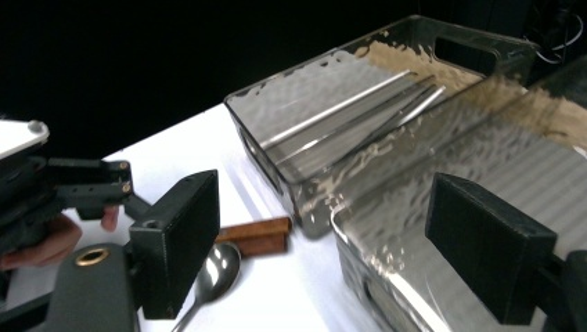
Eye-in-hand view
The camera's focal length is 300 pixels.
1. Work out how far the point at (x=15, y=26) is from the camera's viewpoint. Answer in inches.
19.0
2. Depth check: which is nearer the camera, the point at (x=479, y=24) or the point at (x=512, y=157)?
point at (x=512, y=157)
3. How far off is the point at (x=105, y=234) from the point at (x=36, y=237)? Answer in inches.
3.3
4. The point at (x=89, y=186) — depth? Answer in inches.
8.9
